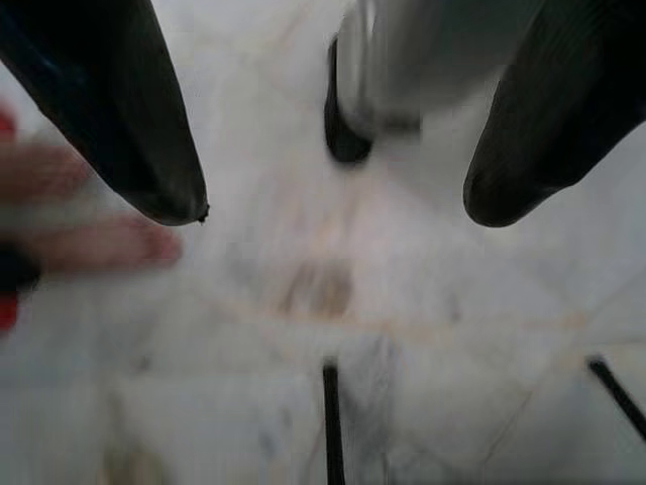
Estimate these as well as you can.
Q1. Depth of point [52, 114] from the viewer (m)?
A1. 0.062 metres

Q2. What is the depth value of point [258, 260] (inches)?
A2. 23.9 inches

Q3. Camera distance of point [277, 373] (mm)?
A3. 614 millimetres

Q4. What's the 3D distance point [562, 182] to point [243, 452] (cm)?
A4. 65.6 centimetres

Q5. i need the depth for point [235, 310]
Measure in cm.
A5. 60.9 centimetres

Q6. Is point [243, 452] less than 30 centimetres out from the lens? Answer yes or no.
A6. no

